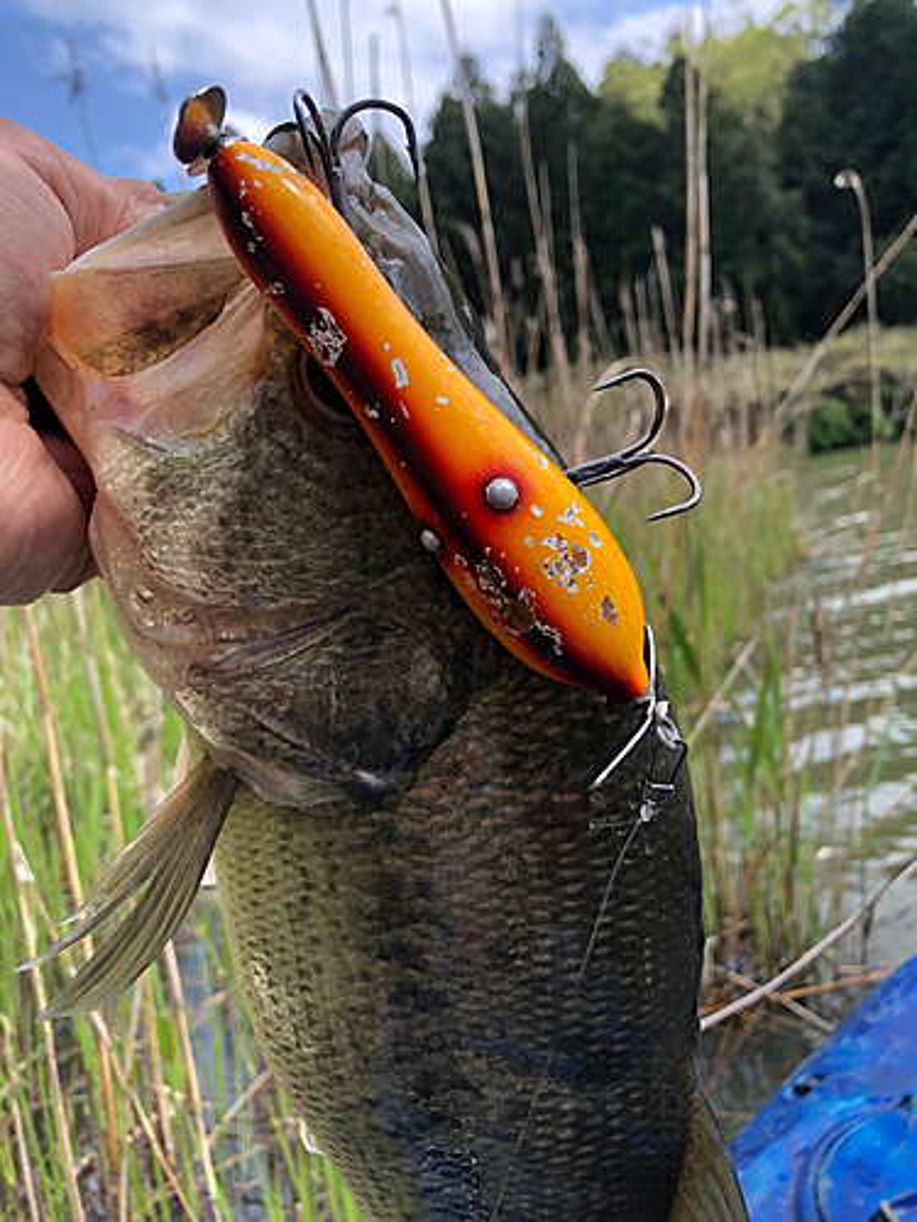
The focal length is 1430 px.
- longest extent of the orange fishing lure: 12.5 cm.
